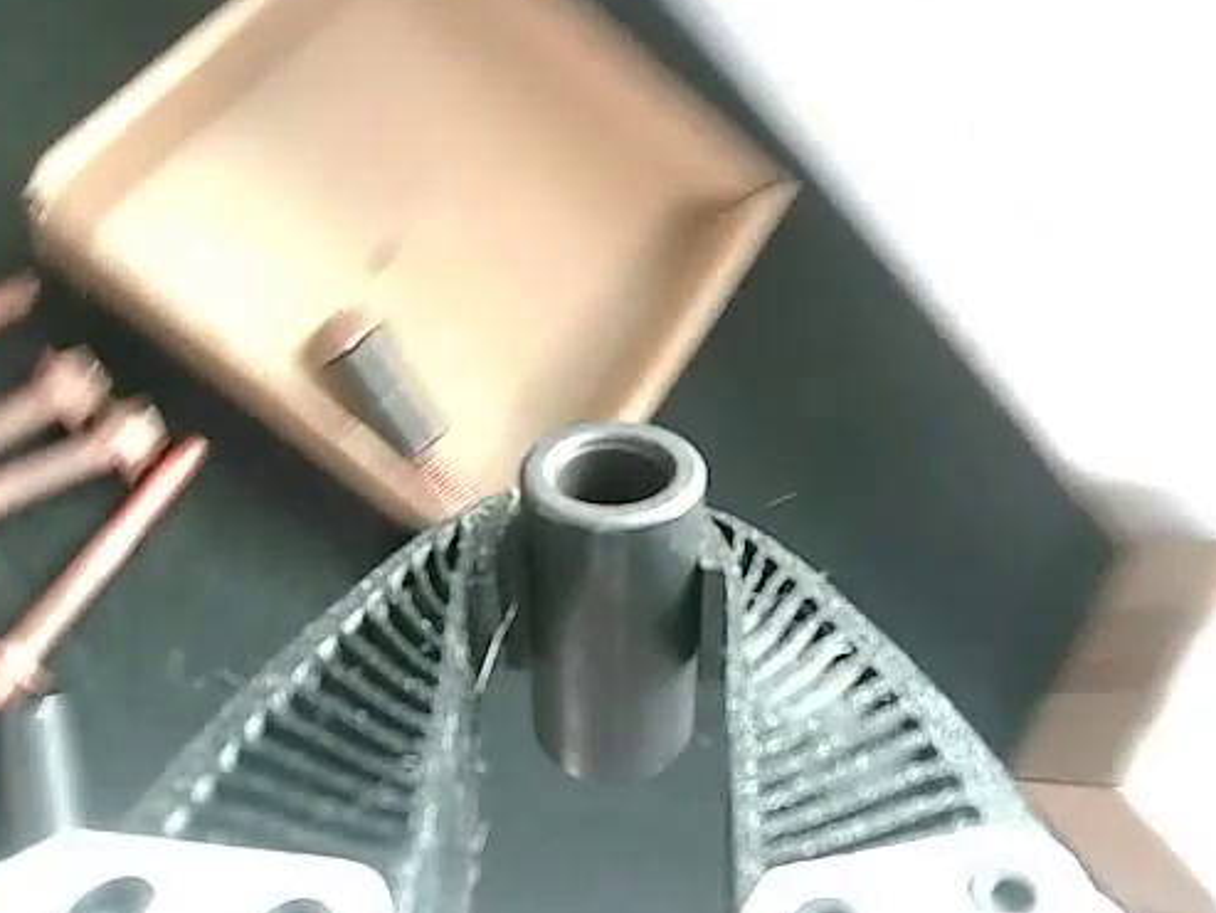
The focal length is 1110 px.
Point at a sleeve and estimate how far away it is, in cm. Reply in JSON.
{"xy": [615, 640], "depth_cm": 12.3}
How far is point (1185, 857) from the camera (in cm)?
36.4
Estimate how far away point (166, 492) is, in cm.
29.6
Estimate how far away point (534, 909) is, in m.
0.32
